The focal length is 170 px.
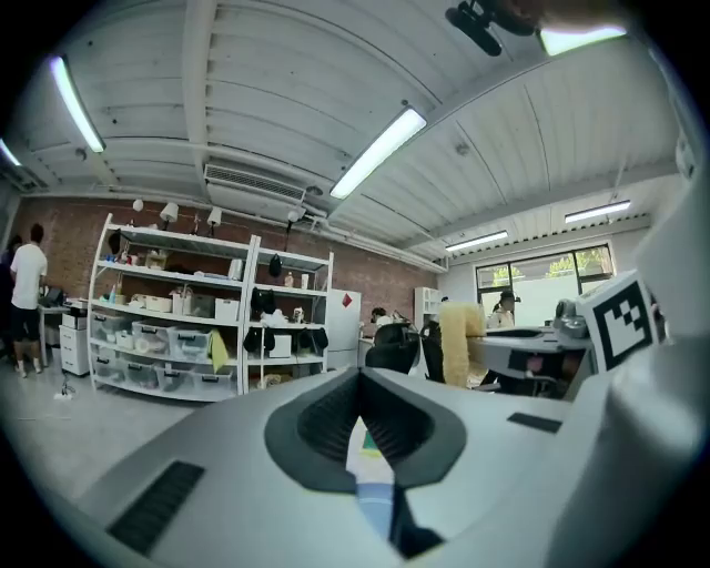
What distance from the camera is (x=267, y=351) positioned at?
1.705 m

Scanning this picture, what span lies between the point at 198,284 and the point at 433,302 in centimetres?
457.2

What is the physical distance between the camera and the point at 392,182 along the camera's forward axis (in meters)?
1.918

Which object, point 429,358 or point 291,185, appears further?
point 291,185

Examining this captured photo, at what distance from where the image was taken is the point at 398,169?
66.00 inches

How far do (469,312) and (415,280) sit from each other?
4.252 m

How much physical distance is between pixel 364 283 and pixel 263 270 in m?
1.820

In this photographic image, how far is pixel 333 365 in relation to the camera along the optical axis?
2.100 m

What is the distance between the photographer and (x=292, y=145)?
54.68 inches

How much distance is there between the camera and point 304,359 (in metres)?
1.876

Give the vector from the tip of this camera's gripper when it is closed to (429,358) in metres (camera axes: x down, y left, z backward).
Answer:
(0.542, -0.605, -1.126)

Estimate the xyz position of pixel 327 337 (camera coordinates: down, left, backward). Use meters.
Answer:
(0.670, 0.342, -2.092)

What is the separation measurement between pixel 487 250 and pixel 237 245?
16.551 ft

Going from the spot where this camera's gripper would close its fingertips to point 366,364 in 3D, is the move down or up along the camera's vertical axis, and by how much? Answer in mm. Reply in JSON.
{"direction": "down", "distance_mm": 438}

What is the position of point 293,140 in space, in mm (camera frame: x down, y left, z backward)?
(-1471, 615, -1323)

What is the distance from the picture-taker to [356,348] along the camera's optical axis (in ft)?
7.634

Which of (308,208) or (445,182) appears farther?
(308,208)

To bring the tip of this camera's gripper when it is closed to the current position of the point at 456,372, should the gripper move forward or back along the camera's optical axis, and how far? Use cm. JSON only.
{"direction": "forward", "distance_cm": 2.9}

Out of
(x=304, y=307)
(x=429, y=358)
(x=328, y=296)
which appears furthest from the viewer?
(x=304, y=307)

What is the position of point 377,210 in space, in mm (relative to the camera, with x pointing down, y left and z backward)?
(-1222, -375, -2556)

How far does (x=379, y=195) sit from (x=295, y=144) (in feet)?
4.210

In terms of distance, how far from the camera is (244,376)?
1.457 meters

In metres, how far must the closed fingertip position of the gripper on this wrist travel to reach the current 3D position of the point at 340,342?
2.206

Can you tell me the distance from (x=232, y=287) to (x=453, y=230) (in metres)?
3.491

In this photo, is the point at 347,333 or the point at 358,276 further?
the point at 358,276

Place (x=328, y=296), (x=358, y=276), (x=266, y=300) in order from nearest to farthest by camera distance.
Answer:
(x=266, y=300) → (x=328, y=296) → (x=358, y=276)

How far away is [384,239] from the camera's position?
362.5 centimetres
